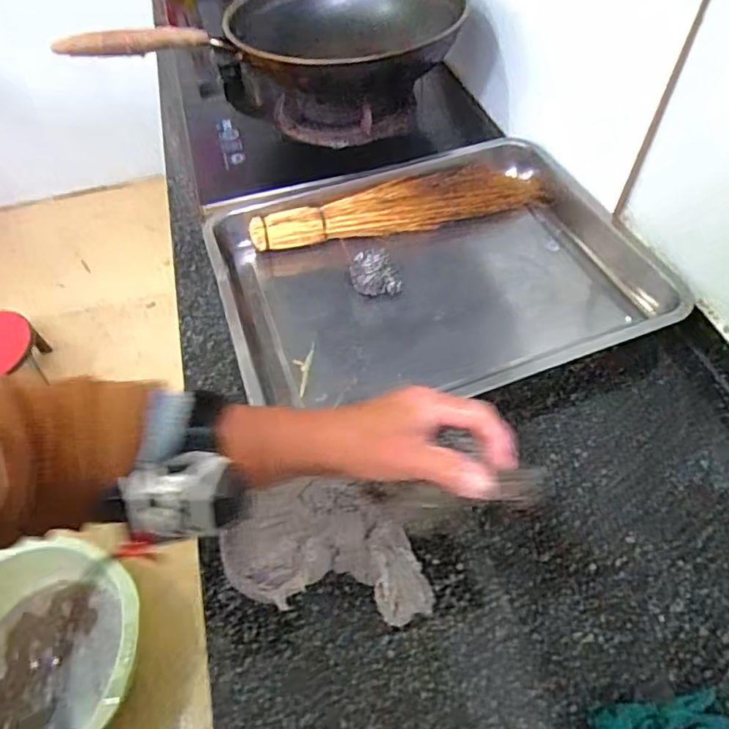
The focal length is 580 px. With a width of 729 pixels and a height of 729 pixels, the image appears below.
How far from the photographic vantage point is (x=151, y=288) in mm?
1778

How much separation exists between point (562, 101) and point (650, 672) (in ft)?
2.45

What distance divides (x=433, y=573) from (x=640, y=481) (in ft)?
0.64

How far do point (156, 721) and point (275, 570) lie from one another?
0.88 m

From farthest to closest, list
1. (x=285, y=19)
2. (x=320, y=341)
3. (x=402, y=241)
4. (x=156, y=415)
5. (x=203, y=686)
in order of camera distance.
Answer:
1. (x=203, y=686)
2. (x=285, y=19)
3. (x=402, y=241)
4. (x=320, y=341)
5. (x=156, y=415)

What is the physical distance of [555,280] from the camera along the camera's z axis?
0.67 meters

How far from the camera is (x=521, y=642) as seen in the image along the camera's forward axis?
1.479 feet

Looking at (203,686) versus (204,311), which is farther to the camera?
(203,686)

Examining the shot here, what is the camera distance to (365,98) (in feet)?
2.54

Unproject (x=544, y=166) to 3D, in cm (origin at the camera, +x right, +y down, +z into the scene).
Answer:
(24.0, -26.6, 75.4)

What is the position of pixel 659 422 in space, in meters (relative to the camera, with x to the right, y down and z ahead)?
(0.271, 0.050, 0.548)

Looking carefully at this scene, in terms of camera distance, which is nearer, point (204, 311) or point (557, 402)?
point (557, 402)

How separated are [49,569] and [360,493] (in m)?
1.02

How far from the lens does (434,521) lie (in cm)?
50.1

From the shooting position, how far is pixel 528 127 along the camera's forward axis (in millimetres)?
882

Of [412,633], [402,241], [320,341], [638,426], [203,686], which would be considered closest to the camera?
[412,633]

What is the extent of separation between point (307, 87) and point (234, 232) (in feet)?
0.83

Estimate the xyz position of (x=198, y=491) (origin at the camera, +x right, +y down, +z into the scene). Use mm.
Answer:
(-93, 69, 330)

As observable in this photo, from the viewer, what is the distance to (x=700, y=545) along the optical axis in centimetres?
48.5

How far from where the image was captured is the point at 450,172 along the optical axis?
71.7 cm

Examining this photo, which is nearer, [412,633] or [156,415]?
[156,415]

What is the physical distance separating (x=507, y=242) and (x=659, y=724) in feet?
1.58

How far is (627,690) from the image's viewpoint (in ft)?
1.42
